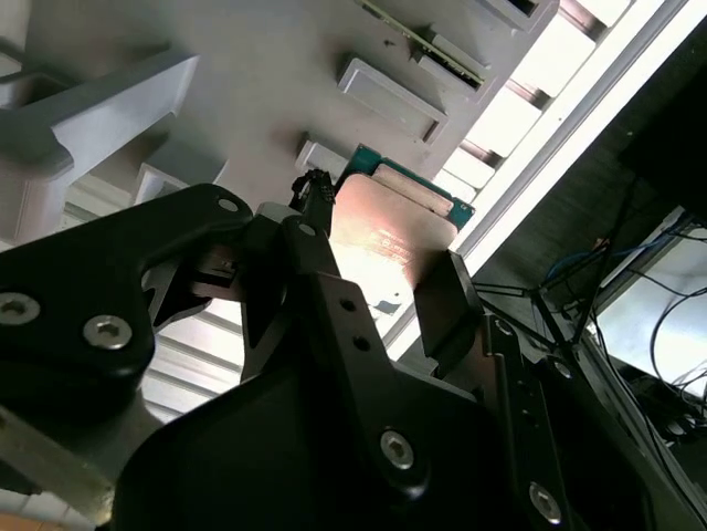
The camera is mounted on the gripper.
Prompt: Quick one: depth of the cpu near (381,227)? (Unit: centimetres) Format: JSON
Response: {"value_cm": 14.8}

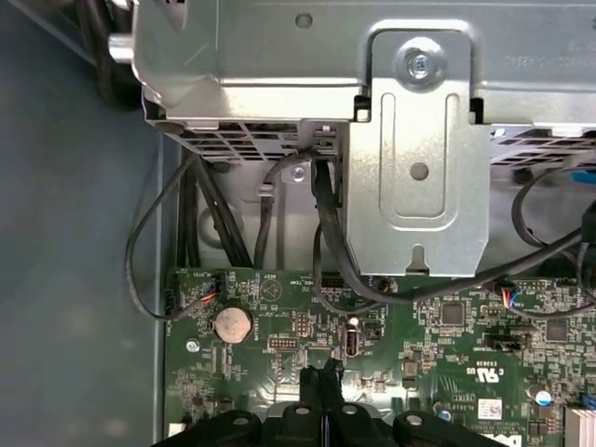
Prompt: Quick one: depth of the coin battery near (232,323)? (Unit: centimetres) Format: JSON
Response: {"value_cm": 20.5}

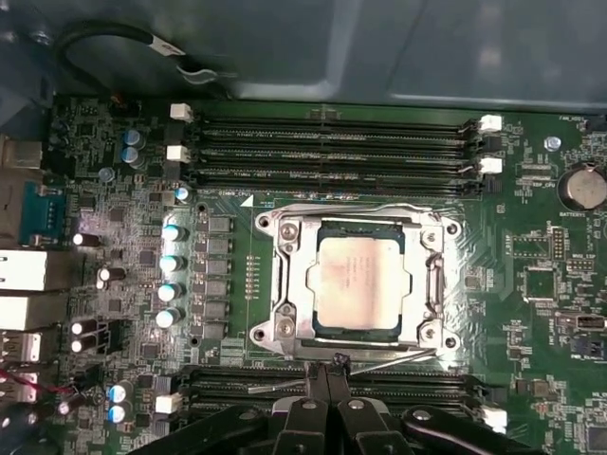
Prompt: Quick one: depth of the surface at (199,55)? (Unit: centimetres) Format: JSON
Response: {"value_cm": 16.2}

